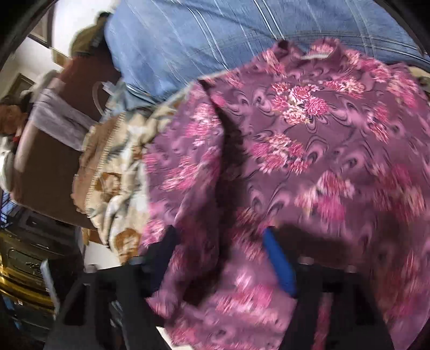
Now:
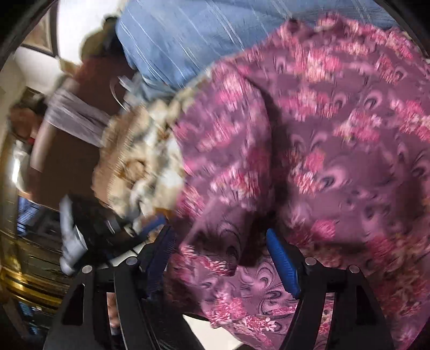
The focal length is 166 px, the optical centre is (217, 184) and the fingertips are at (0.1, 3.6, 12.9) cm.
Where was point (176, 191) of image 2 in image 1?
[145, 218]
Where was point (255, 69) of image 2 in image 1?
[231, 98]
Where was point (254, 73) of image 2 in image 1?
[229, 102]
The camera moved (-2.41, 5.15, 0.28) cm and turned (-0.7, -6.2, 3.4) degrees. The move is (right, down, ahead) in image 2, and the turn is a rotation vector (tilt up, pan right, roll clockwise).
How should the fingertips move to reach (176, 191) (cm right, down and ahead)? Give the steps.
In image 1: (145, 218)
Lens distortion: too large to triangulate
Estimated depth ≈ 29.6 cm
Right of the camera ≈ -7.5 cm
Down from the camera ≈ 1.3 cm
Offset = (right, down, depth) − fingertips = (-7.5, 1.3, 29.6) − (0.1, 3.6, 12.9) = (-7.6, -2.3, 16.7) cm
Between the fingers? no
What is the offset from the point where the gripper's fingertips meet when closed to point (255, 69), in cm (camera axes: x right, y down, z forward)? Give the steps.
In image 1: (231, 98)
Lens distortion: too large to triangulate
Estimated depth ≈ 20.0 cm
Right of the camera ≈ 5.8 cm
Down from the camera ≈ -17.2 cm
Offset = (right, down, depth) − fingertips = (5.8, -17.2, 20.0) − (0.1, 3.6, 12.9) = (5.7, -20.8, 7.1) cm
Between the fingers? no
